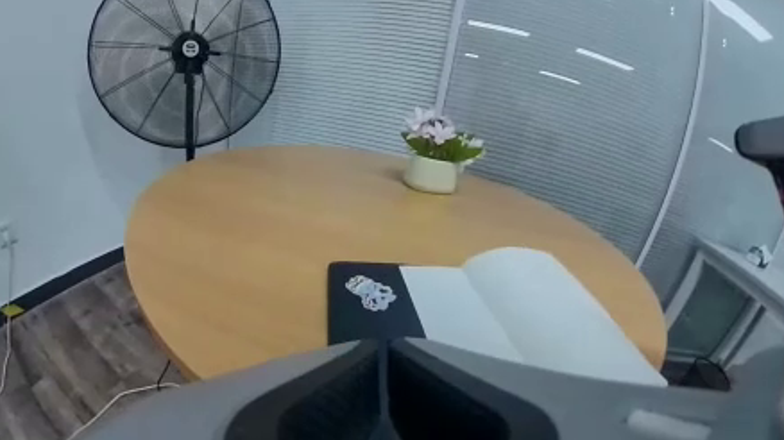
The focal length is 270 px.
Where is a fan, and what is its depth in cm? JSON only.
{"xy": [185, 47], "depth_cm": 83.1}
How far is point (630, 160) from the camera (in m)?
0.881
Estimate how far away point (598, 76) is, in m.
0.831
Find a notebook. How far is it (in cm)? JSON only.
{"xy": [407, 299], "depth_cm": 23.3}
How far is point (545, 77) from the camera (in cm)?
89.8
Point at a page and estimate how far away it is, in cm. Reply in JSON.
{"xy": [455, 315], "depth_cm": 22.5}
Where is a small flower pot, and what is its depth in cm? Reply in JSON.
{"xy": [426, 174], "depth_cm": 60.6}
